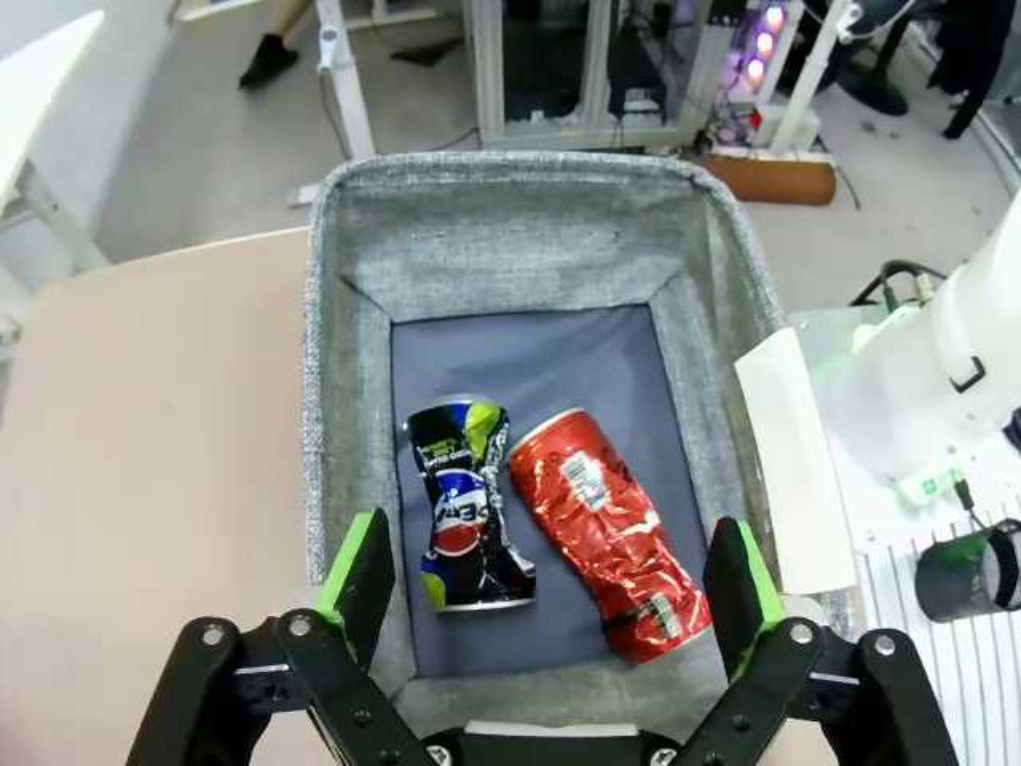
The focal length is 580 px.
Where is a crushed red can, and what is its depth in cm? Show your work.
Position in the image: (586, 501)
Edge pixels: (568, 560), (653, 509)
Apparent span = √((653 − 568)² + (560 − 509)²) = 99 px
Real span ≈ 4.7 cm
Distance = focal length × real span / apparent span = 580 × 4.7 / 99 = 27.5 cm
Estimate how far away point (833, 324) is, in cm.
50.6
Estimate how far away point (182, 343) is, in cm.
33.6
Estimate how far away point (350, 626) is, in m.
0.112
